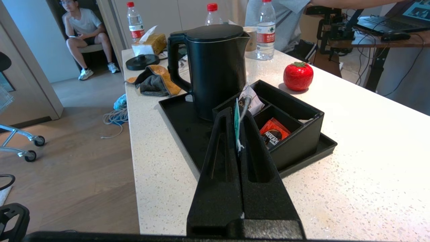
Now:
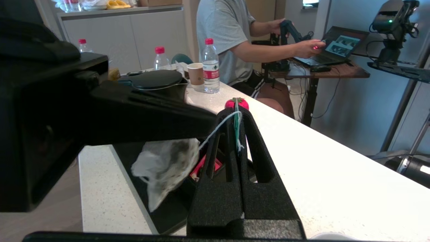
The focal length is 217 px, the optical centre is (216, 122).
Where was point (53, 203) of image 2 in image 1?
[103, 165]
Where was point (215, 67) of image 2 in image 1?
[271, 29]
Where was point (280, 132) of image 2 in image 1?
[353, 103]
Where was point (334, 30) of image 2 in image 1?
out of view
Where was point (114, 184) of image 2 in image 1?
[164, 146]
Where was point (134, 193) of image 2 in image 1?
[186, 158]
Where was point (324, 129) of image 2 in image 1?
hidden
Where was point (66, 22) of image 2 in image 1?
out of view
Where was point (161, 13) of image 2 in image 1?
out of view
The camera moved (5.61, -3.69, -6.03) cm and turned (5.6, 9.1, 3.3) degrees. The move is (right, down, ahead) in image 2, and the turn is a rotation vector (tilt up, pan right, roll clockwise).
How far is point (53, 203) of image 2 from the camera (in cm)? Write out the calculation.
In image 1: (103, 165)
Lens distortion: small
With the camera's turn undone = (103, 165) rotated by (-5.6, -9.1, -3.3) degrees = (54, 202)
Disparity in x = 54 − 53 = 1 px, too small to triangulate
Depth by eye ≈ 154.8 cm
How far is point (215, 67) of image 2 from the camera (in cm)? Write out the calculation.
In image 1: (271, 29)
Lens distortion: small
With the camera's turn undone = (271, 29) rotated by (-5.6, -9.1, -3.3) degrees = (230, 53)
Disparity in x = 230 − 215 = 15 px
Pixels from centre = 230 − 216 = 14 px
Depth = (focal length × move right − pixels from centre × move ahead) / disparity = (217 × 5.61 − 14 × (-6.03)) / 15 = (1217.37 − (-84.42)) / 15 = 1301.79 / 15 = 86.8 cm
